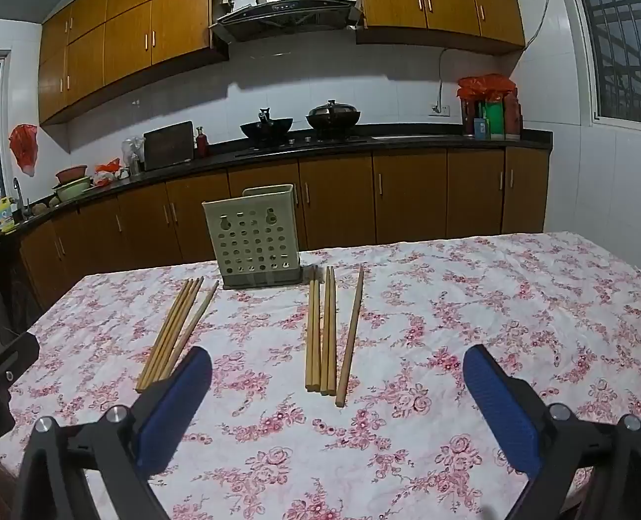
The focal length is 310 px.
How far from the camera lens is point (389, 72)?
176.9cm

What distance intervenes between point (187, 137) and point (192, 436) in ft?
6.961

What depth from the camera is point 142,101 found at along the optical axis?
180.0 centimetres

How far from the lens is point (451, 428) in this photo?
8.13 inches

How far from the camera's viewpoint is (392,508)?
5.99 inches

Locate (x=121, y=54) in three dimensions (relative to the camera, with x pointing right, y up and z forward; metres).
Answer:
(-1.334, 1.349, 1.325)

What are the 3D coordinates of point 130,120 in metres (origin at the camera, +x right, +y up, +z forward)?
(-1.489, 1.078, 1.848)

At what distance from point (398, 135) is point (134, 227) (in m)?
1.823

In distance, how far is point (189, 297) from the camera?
18.04 inches

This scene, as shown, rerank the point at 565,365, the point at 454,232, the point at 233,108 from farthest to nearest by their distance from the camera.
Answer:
the point at 233,108
the point at 454,232
the point at 565,365

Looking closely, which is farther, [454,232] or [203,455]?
[454,232]

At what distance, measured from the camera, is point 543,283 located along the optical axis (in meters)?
0.379

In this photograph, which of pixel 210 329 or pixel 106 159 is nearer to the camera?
pixel 210 329

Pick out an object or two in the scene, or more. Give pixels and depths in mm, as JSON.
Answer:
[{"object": "pale green perforated utensil holder", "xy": [256, 240], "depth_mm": 441}, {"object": "table", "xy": [513, 319], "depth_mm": 316}]

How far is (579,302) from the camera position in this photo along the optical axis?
31.4cm

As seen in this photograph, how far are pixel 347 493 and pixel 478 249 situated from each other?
488 mm

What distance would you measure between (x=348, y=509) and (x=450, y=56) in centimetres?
243.2

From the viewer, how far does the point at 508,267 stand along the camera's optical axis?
1.451 feet
